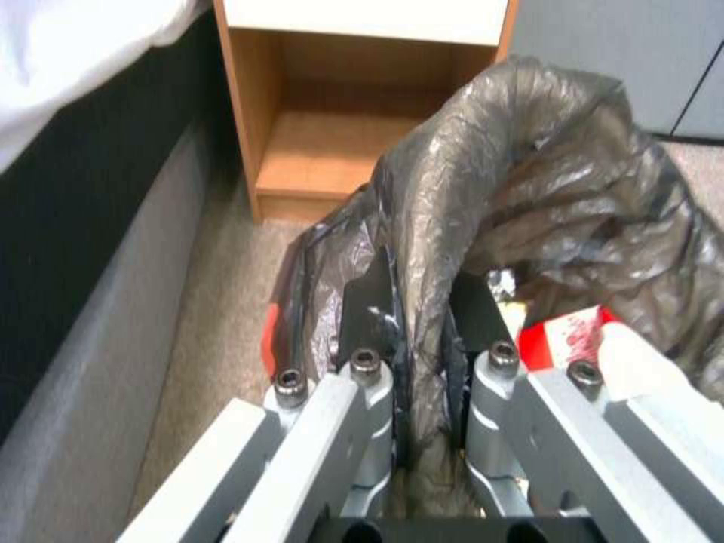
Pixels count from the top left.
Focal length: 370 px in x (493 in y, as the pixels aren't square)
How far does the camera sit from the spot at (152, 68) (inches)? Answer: 16.9 inches.
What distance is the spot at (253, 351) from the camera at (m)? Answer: 0.553 meters.
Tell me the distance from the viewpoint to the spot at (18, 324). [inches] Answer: 11.4 inches.
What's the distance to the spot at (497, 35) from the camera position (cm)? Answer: 48.5 centimeters.
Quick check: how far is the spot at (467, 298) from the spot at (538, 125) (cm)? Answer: 9.1 centimeters.
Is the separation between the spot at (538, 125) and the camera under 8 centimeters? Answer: No.
